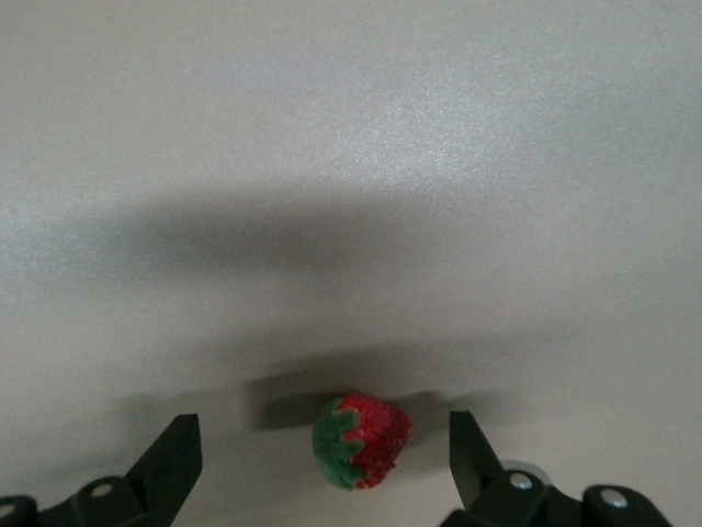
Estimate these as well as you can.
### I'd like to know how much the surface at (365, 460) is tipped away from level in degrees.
around 14°

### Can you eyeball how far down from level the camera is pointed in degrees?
around 80°

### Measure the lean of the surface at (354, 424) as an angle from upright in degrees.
around 49°

